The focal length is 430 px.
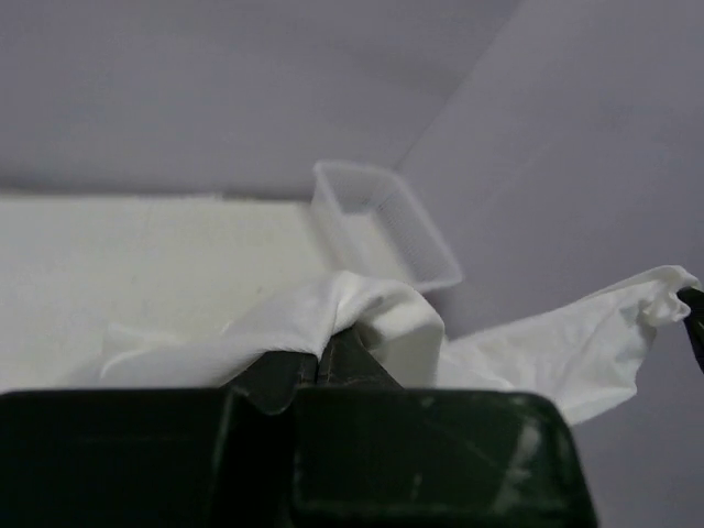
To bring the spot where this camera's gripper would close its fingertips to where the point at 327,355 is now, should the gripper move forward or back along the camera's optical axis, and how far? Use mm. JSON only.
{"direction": "back", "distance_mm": 51}

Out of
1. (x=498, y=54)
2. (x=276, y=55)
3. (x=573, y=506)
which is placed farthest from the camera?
(x=498, y=54)

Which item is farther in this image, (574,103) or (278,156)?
(278,156)

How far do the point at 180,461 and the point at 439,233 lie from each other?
99.8 centimetres

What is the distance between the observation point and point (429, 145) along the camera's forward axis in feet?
3.287

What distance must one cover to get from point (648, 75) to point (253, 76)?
0.616 metres

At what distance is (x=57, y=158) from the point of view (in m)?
0.656

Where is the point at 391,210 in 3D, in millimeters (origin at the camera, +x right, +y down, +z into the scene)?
(117, -142, 1070)

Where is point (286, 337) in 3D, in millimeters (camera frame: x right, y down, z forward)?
(-14, 17, 110)

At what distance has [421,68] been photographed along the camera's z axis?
0.824 meters

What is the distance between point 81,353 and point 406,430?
0.627 metres

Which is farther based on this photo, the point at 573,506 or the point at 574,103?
the point at 574,103

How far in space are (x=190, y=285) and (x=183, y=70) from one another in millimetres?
322

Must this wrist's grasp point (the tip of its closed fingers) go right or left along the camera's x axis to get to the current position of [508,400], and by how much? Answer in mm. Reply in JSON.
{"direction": "right", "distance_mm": 18}

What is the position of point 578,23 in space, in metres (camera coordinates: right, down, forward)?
(0.402, -0.420, 0.732)

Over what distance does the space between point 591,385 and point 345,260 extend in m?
0.584

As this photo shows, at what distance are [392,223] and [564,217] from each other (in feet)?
1.317

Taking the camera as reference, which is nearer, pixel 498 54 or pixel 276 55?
pixel 276 55

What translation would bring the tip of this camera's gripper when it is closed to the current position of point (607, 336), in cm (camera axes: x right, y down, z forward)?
(23.9, 4.3, 22.9)

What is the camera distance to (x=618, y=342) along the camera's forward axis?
1.243ft

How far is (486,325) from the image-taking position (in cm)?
92.2

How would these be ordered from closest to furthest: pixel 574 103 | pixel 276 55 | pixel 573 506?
pixel 573 506 → pixel 276 55 → pixel 574 103

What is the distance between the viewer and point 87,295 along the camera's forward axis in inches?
23.52

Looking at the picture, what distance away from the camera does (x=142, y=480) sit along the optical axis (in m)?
0.030

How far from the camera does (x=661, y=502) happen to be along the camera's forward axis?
2.304 ft

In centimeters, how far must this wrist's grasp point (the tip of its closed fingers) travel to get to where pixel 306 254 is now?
72.1

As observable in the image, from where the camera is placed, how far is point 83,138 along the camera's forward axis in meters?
0.645
